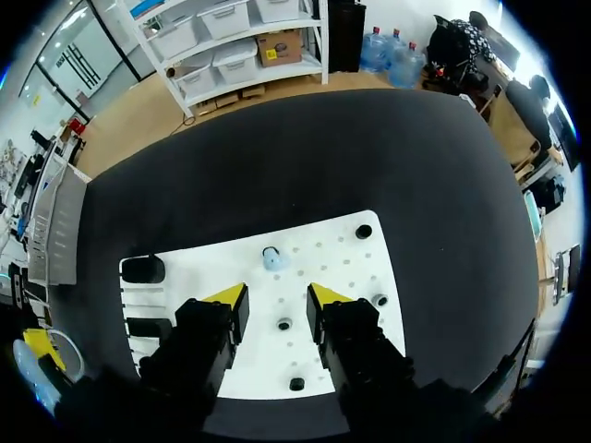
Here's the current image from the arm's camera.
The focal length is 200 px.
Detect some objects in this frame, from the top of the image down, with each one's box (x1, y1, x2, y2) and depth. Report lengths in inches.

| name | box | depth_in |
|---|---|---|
| white plastic storage bin | [212, 39, 258, 84] | 38.7 |
| white storage shelf | [185, 51, 322, 106] | 46.6 |
| white plastic storage bin | [175, 52, 216, 97] | 42.0 |
| brown cardboard box | [242, 84, 265, 99] | 50.6 |
| brown cardboard box | [215, 92, 239, 109] | 51.1 |
| white perforated board | [120, 210, 405, 400] | 5.2 |
| light blue round object | [262, 246, 289, 271] | 5.4 |

